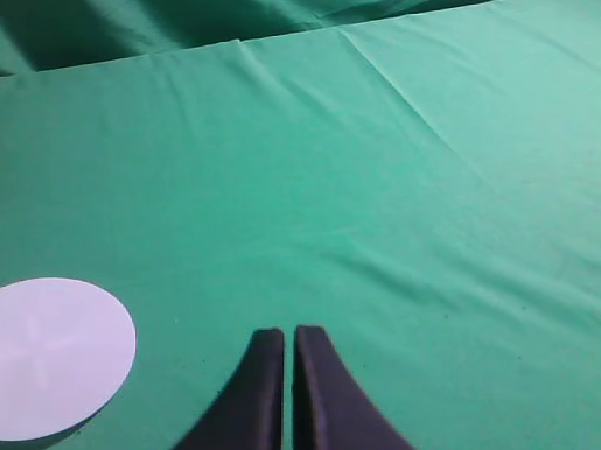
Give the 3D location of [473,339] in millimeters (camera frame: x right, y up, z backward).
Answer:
(110, -74, -374)

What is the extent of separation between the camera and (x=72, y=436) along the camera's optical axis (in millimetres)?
323

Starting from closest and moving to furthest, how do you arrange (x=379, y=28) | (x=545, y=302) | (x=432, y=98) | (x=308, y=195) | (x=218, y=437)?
(x=218, y=437) < (x=545, y=302) < (x=308, y=195) < (x=432, y=98) < (x=379, y=28)

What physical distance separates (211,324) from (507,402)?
0.614 ft

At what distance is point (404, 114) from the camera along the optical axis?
1.904 ft

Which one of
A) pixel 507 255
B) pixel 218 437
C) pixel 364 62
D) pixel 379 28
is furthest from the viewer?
pixel 379 28

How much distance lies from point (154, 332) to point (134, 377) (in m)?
0.034

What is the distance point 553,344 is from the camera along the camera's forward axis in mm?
371

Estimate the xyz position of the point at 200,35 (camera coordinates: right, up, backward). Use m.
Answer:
(-0.129, 0.243, -0.732)

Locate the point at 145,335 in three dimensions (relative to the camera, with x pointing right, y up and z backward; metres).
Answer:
(-0.102, -0.072, -0.375)

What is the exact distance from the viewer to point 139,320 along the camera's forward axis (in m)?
0.384

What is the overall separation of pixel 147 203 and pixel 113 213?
0.029 m

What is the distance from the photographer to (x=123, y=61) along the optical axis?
2.214 feet

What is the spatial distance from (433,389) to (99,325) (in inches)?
8.45

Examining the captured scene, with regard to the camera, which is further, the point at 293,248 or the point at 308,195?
the point at 308,195

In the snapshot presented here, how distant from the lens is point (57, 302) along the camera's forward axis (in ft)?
1.263

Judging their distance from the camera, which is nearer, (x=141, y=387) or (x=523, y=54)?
(x=141, y=387)

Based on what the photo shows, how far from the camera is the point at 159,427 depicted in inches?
12.90

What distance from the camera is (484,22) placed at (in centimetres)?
74.6

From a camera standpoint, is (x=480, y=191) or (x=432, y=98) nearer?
(x=480, y=191)

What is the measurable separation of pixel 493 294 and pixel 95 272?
284mm

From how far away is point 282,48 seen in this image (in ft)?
2.289

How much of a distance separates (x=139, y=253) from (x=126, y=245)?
0.015 metres
